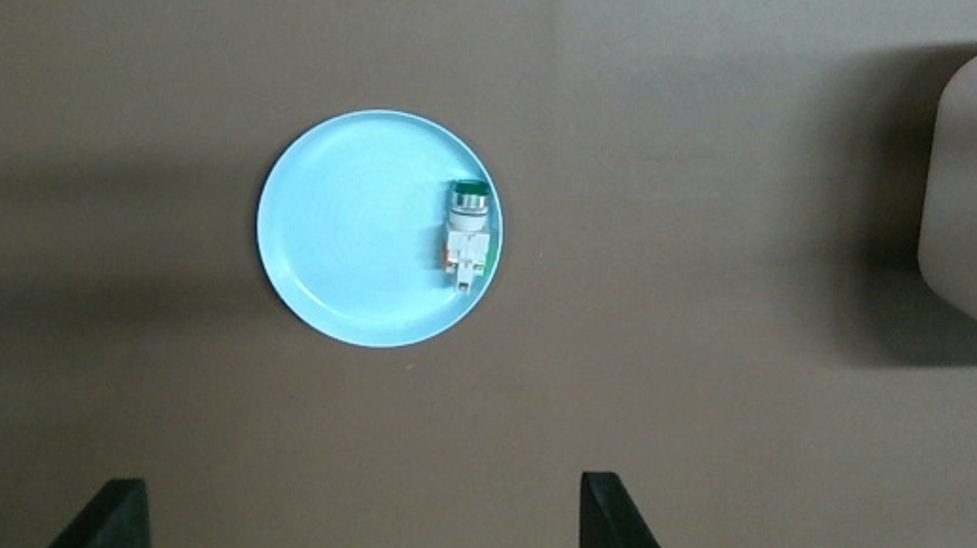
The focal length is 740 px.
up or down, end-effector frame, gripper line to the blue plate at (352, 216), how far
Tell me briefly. Target offset 2.6 cm up.
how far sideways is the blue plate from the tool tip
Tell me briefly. 3.8 cm left to line up with the blue plate.
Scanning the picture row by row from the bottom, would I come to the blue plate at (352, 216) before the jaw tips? No.
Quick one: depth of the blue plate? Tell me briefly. Roughly 56.6 cm.
